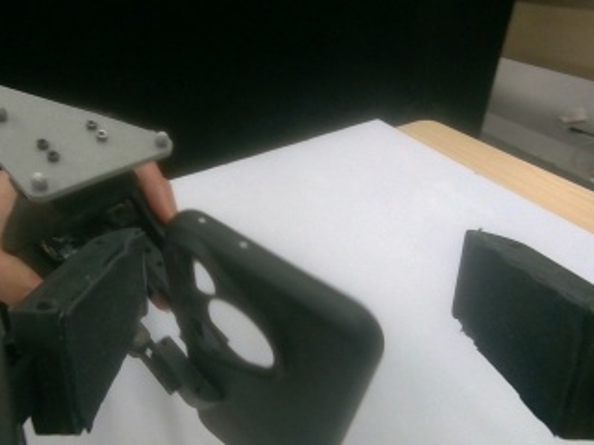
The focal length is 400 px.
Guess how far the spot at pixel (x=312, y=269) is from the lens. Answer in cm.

Its depth is about 38.1 cm.

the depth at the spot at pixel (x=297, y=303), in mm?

107 mm, roughly.

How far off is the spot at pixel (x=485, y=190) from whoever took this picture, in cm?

I'd estimate 46.3 cm.

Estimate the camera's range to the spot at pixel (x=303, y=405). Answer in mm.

It's roughly 131 mm from the lens.

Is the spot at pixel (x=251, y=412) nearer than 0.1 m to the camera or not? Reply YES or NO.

NO

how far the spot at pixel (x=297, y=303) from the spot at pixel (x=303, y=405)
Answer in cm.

Close to 4.5 cm.

